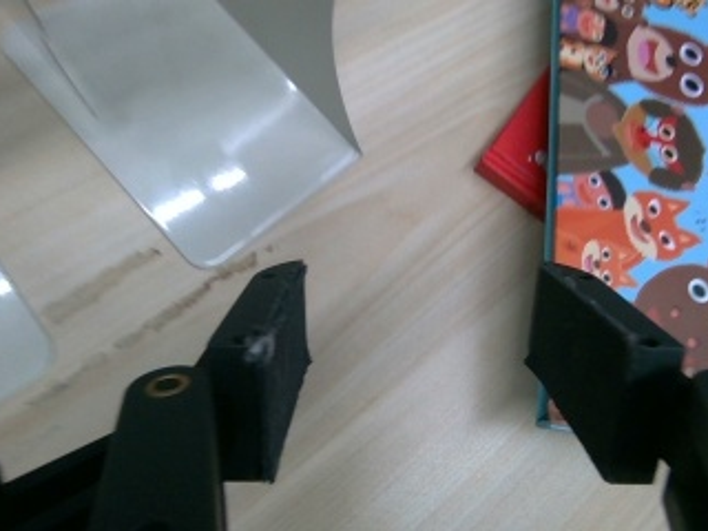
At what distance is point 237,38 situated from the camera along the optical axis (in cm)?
22.1

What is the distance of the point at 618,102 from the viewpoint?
0.662 feet

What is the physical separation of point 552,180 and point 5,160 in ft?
0.713

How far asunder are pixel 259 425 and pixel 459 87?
7.97 inches

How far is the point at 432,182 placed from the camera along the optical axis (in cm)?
21.5

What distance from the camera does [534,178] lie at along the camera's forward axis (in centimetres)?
21.0

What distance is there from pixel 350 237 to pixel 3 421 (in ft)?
0.457

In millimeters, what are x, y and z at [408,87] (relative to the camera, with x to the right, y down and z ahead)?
(26, -85, 227)

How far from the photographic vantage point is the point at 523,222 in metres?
0.214

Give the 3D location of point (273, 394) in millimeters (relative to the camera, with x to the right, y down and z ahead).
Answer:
(-13, 21, 78)

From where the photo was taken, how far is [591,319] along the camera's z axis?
79mm

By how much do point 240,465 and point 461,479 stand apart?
0.129m

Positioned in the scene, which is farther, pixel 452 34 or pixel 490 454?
pixel 452 34

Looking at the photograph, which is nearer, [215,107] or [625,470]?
[625,470]

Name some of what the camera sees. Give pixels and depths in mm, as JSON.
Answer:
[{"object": "red book", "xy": [516, 151], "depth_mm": 213}]

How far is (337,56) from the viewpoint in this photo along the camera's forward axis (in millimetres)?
227

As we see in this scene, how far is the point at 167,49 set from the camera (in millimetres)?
215

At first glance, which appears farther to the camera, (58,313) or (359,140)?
(359,140)
